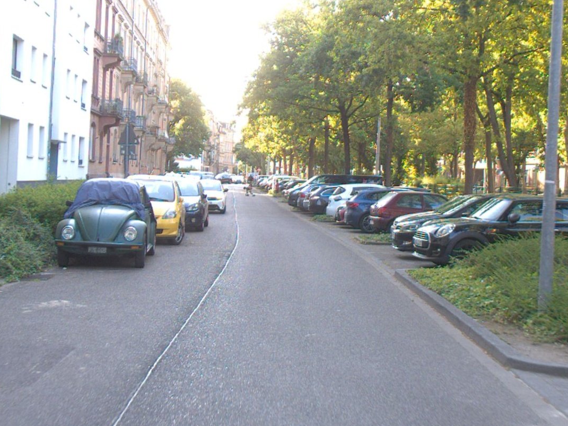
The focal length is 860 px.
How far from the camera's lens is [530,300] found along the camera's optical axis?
31.8 ft

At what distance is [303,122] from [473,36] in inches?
1641

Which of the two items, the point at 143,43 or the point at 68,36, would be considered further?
the point at 143,43

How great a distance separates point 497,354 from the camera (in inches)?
312

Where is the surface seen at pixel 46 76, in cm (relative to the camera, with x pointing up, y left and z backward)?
(567, 1036, -3705)

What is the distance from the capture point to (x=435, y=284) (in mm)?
12327

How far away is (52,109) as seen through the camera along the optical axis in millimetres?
37799

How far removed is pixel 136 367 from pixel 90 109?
4296 centimetres

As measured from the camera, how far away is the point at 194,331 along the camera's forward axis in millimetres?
9027

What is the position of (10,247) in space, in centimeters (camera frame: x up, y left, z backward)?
(-53, 439, -1375)

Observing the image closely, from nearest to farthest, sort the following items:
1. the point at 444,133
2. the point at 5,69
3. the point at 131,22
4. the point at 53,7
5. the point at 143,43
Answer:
the point at 5,69, the point at 53,7, the point at 444,133, the point at 131,22, the point at 143,43

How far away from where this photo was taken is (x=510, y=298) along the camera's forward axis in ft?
32.2

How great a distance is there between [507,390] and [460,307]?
3879mm

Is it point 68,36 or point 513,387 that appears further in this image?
point 68,36

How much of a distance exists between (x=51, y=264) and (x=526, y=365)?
9823mm

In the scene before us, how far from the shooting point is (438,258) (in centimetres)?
1596

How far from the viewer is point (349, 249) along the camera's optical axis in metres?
21.2

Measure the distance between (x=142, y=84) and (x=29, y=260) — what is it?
199 feet

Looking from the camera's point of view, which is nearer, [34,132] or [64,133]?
[34,132]

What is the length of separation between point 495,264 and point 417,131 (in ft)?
172

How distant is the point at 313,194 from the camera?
127ft

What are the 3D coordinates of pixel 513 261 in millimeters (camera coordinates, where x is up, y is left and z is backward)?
(-628, -3117, -11684)

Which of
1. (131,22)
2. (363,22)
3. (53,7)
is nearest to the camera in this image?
(363,22)
